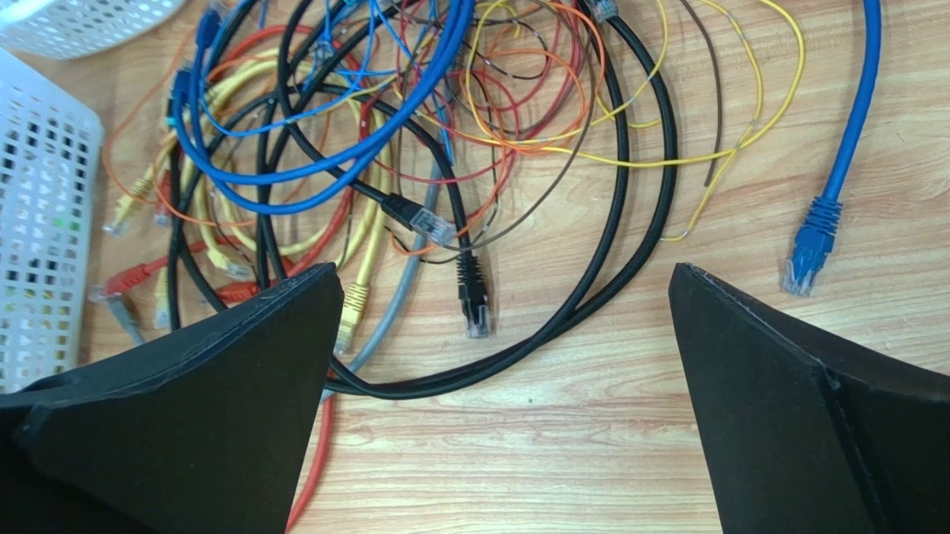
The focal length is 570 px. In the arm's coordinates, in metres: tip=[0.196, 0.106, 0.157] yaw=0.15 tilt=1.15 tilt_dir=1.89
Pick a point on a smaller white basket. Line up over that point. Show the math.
Smaller white basket: pixel (25, 132)
Where the gripper would land: (614, 312)
Gap right in the picture: about -0.391 m
Gap up in the picture: about 0.133 m
Picture right, in the arm's axes = (cos(yaw), sin(yaw)) = (cos(0.15), sin(0.15)) = (0.989, 0.149)
Picture up, in the arm's axes = (-sin(yaw), cos(yaw)) = (-0.149, 0.989)
Move = gap right * picture right + gap up * picture up = -0.391 * (0.989, 0.149) + 0.133 * (-0.149, 0.989) = (-0.407, 0.073) m
Goal = tip + move = (0.196, 0.106) + (-0.407, 0.073) = (-0.211, 0.179) m
Length of the move = sqrt((-0.407)^2 + 0.073^2) = 0.413 m
Lined up before moving (within 0.02 m)? 0.413 >= 0.02, so no
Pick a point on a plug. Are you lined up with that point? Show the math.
Plug: pixel (812, 251)
Where the gripper would land: (614, 312)
Gap right in the picture: about 0.089 m
Gap up in the picture: about 0.022 m
Picture right, in the arm's axes = (cos(yaw), sin(yaw)) = (cos(0.15), sin(0.15)) = (0.989, 0.149)
Picture up, in the arm's axes = (-sin(yaw), cos(yaw)) = (-0.149, 0.989)
Move = gap right * picture right + gap up * picture up = 0.089 * (0.989, 0.149) + 0.022 * (-0.149, 0.989) = (0.085, 0.035) m
Goal = tip + move = (0.196, 0.106) + (0.085, 0.035) = (0.281, 0.141) m
Length of the move = sqrt(0.085^2 + 0.035^2) = 0.092 m
Lined up (within 0.02 m)? 0.092 >= 0.02, so no
